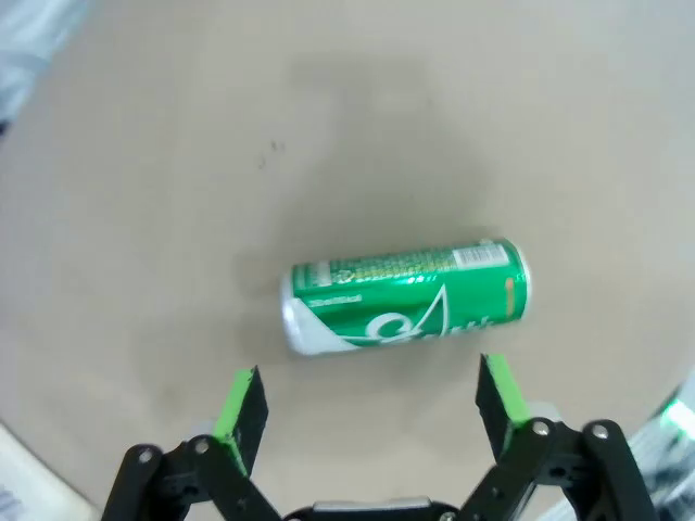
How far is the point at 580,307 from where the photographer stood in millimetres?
259

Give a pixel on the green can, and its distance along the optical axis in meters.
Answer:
(406, 294), 0.197 meters

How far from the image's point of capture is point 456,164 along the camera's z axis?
0.757ft

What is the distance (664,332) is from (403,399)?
9.79 inches

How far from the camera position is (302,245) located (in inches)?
9.42

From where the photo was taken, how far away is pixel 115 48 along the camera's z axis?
20.0 centimetres

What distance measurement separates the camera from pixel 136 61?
0.203 meters

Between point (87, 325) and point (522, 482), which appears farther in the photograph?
point (87, 325)

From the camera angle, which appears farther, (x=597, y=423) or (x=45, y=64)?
(x=45, y=64)

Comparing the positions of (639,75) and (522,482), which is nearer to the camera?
(522,482)

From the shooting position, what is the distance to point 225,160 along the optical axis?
0.224m

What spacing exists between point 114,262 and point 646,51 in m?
0.428

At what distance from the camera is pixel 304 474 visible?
285 millimetres

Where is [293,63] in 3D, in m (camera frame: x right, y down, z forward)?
(-0.032, -0.121, 0.211)

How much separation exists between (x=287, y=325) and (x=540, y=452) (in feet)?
0.466

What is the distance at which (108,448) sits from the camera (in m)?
0.275

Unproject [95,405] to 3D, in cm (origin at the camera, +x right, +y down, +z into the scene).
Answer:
(-20.8, 11.4, 26.3)

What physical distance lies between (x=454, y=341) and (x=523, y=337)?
0.054 m
